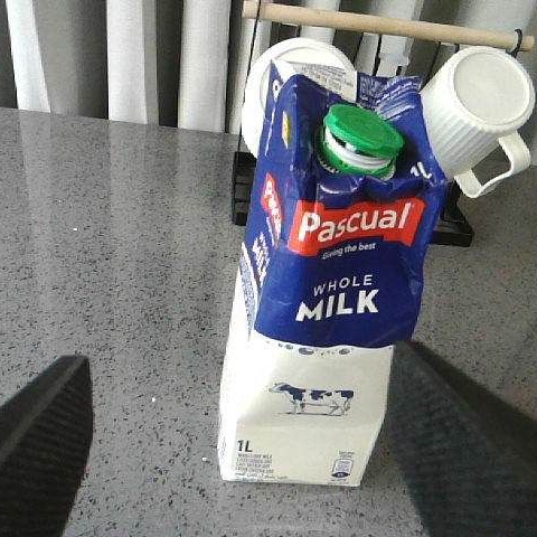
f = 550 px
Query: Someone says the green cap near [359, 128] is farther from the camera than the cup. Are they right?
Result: no
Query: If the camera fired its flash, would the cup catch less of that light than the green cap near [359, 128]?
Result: yes
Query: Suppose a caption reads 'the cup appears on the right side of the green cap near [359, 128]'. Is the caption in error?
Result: no
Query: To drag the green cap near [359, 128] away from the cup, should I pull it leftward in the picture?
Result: yes
